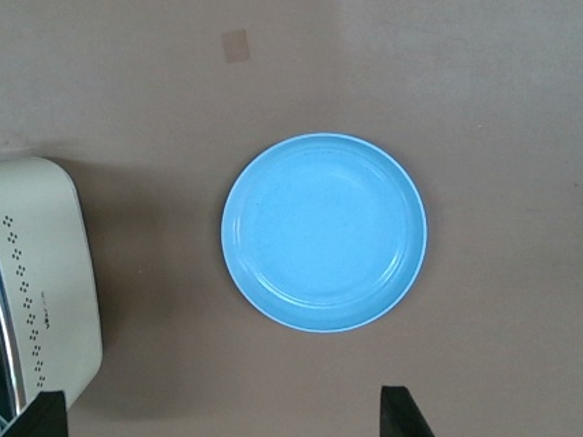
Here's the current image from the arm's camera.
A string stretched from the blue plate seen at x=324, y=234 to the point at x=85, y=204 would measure 24.8 centimeters.
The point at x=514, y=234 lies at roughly 54.0 centimeters from the camera.
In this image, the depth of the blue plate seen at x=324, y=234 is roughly 53.4 centimeters.
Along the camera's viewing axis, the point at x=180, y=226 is 54.1 centimeters out.
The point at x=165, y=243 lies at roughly 54.5 centimeters from the camera.
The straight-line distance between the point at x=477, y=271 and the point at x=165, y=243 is 31.9 centimeters.
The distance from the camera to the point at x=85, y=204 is 53.7 centimeters.
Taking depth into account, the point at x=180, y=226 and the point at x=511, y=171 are 33.4 centimeters apart.
